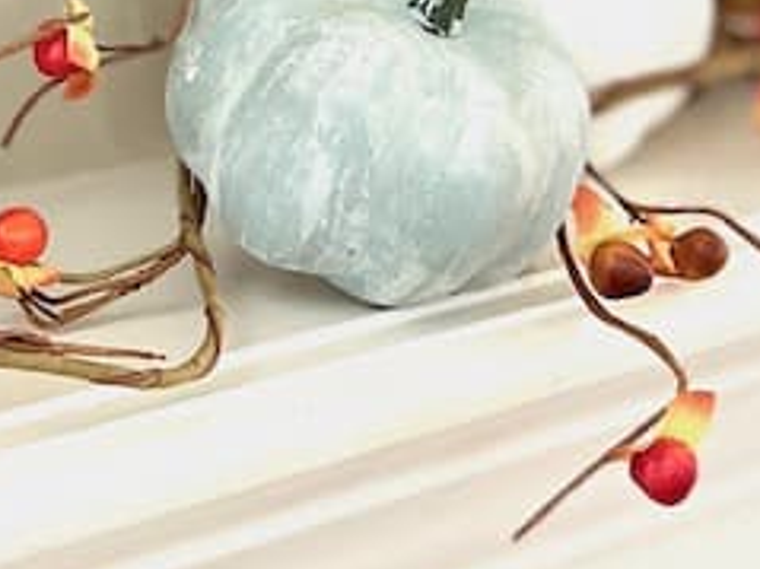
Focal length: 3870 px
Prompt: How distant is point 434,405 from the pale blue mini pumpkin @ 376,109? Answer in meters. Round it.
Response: Approximately 0.06 metres

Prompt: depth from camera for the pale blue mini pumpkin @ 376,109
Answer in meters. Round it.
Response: Approximately 0.76 metres

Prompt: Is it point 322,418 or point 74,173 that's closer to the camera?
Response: Point 322,418

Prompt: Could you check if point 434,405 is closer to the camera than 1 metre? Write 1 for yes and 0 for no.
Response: 1

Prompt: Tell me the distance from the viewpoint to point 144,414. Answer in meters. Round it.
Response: Approximately 0.73 metres

